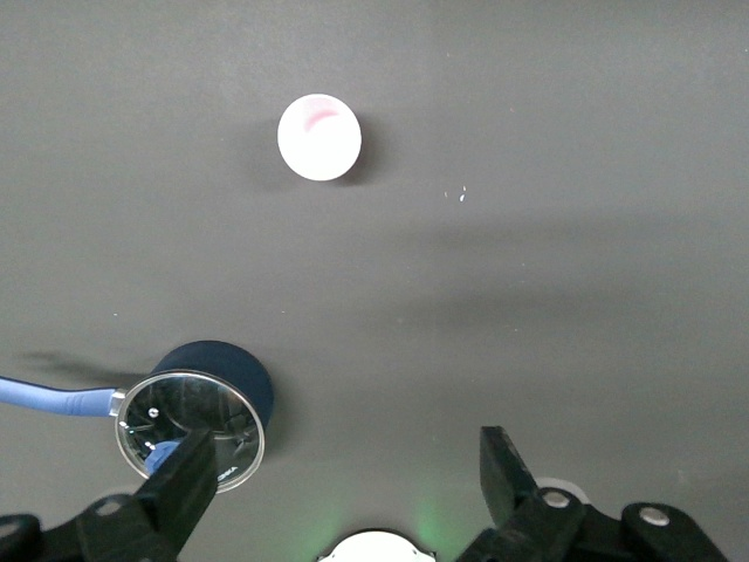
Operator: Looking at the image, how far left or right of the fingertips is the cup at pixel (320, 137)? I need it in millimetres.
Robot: Probably 50 mm left.
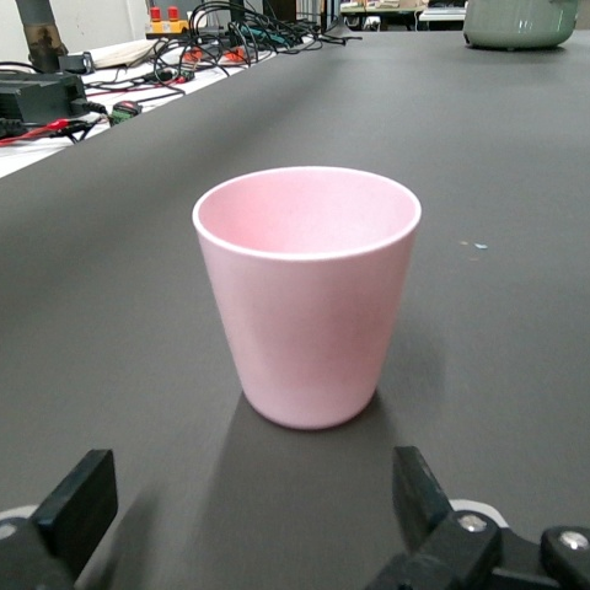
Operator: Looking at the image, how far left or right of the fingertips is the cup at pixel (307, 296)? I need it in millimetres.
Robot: Probably 17 mm right.
